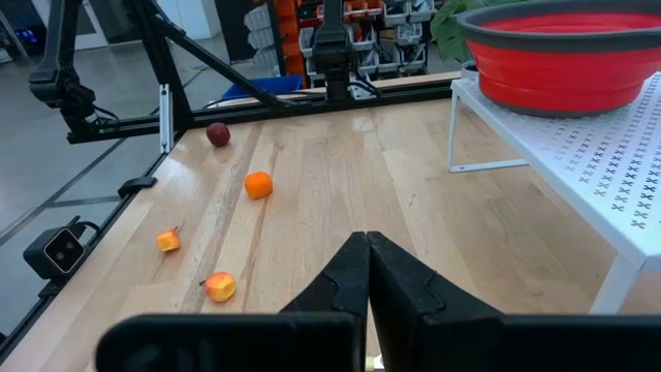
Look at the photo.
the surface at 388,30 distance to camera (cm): 225.3
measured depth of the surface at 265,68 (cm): 292.7
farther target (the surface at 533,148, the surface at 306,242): surface at 306,242
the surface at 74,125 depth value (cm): 75.4
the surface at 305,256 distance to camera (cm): 39.1
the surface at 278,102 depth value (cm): 75.7
